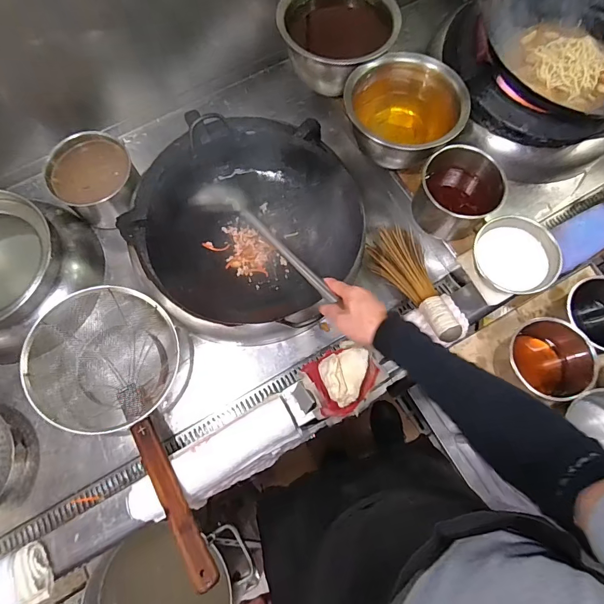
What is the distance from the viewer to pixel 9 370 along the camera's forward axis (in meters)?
0.85

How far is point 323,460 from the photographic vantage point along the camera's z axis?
1545 millimetres

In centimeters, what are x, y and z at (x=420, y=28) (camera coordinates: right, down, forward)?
(35.8, -82.8, 115.9)

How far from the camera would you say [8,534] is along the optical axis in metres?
0.78

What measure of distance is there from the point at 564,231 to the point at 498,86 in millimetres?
367

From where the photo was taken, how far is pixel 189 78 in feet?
3.51

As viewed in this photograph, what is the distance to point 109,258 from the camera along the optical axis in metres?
0.95

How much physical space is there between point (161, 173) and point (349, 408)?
64.5 centimetres

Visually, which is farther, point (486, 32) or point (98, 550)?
point (486, 32)

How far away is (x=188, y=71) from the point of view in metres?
1.06

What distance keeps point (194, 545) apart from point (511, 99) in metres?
1.12

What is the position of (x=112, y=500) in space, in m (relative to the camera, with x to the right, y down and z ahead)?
(-0.358, 0.374, 0.722)

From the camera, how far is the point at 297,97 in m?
1.07

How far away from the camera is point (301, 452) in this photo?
1.36 metres

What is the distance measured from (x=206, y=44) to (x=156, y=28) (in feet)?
0.41

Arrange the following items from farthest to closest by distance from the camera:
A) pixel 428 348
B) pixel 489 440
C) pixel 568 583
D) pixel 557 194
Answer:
pixel 557 194, pixel 428 348, pixel 489 440, pixel 568 583

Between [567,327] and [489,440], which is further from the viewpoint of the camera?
[567,327]

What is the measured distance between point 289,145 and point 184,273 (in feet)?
1.18

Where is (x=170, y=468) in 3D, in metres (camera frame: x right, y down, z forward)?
(-0.242, 0.309, 0.708)

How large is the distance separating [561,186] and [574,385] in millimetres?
532

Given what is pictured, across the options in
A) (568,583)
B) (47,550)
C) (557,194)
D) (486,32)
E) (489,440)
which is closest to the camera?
(568,583)

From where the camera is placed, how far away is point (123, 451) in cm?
81.1
